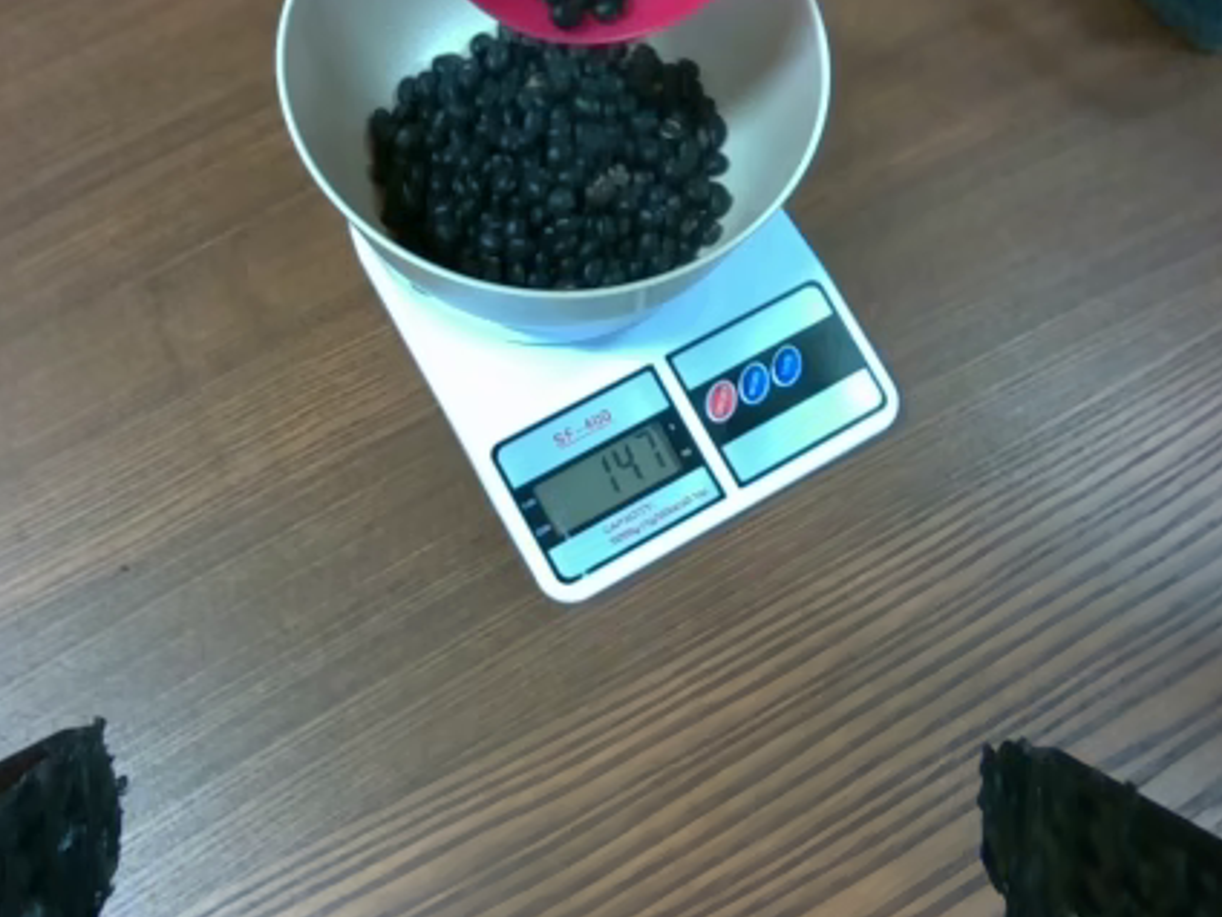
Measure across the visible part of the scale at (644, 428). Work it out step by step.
Actual size ≈ 14.9 cm
Edge pixels: (453, 425), (800, 237)
Size in pixels = sqrt((800 - 453)^2 + (425 - 237)^2) = 395 px
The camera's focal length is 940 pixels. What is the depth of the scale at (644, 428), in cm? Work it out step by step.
Depth = focal length * actual size / size in pixels = 940 * 14.9 / 395 = 35.5 cm
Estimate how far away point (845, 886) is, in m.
0.316
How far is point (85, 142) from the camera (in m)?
0.378
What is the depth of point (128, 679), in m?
0.322
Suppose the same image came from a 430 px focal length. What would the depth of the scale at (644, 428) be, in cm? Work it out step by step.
Depth = focal length * actual size / size in pixels = 430 * 14.9 / 395 = 16.2 cm
